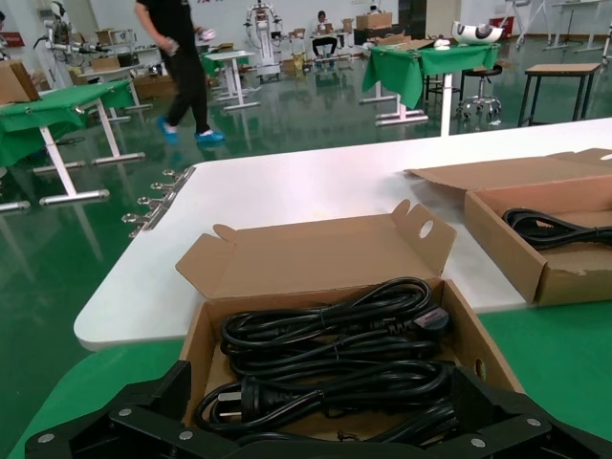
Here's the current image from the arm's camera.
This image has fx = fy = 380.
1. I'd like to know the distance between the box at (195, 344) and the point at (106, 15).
291.0 in
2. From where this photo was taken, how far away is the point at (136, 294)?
18.4 in
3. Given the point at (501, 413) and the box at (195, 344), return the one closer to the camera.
the point at (501, 413)
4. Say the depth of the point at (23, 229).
103.9 in
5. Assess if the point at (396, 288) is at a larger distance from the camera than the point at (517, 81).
no
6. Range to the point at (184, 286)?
18.6 in
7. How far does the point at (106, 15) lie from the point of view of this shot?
237.2 in
